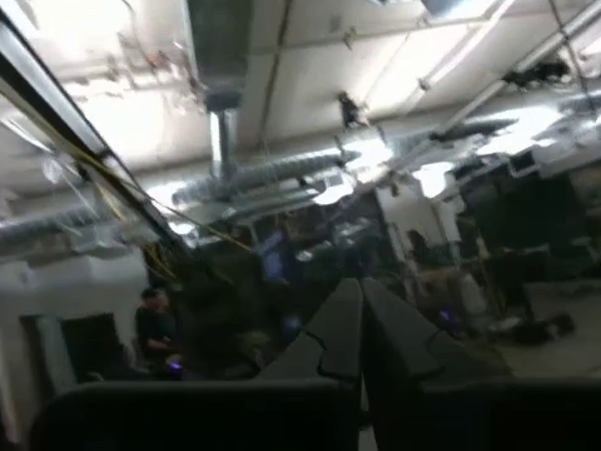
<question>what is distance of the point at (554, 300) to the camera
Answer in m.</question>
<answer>4.43 m.</answer>
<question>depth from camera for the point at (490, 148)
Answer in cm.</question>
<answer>474 cm.</answer>
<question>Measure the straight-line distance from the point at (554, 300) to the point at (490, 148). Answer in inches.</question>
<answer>75 in.</answer>
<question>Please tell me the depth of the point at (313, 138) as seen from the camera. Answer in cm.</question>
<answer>480 cm.</answer>
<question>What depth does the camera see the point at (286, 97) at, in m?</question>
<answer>3.80 m.</answer>
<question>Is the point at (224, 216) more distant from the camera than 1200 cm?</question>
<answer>No.</answer>
